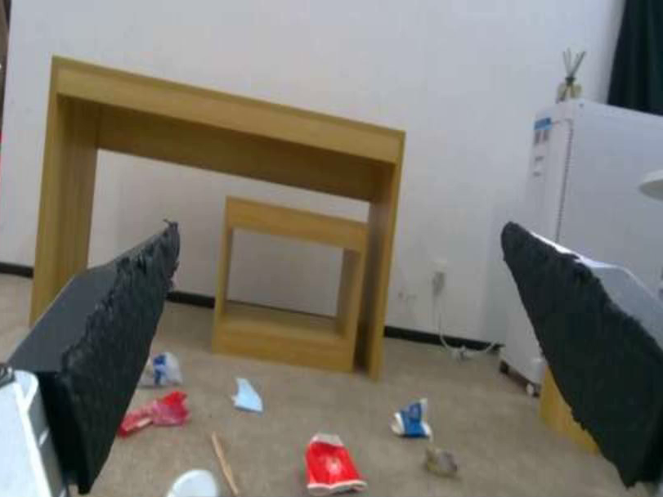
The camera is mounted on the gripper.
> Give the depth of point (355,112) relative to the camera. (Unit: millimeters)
Approximately 2126 mm.
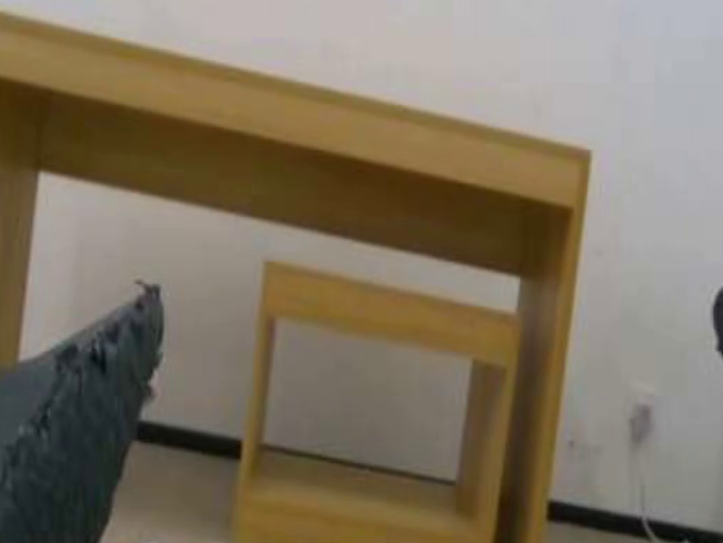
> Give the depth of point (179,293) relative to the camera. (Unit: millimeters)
Approximately 2022 mm.
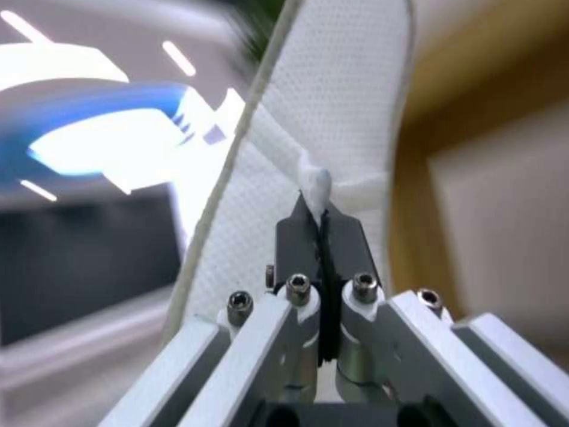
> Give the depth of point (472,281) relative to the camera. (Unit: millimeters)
Approximately 1173 mm.
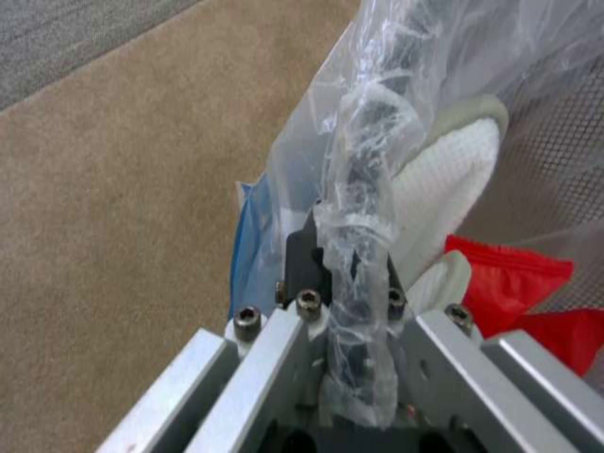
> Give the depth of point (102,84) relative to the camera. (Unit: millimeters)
Approximately 510 mm.
